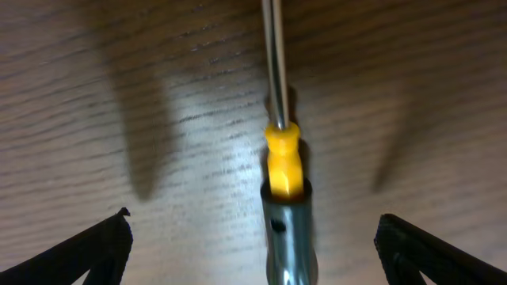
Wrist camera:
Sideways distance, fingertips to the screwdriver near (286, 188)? Maybe 1.2 cm to the right.
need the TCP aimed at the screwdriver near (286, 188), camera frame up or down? The gripper should go up.
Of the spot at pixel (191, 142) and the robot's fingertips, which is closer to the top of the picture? The spot at pixel (191, 142) is closer to the top edge than the robot's fingertips.
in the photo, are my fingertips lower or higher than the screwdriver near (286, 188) The fingertips are lower in the photo.
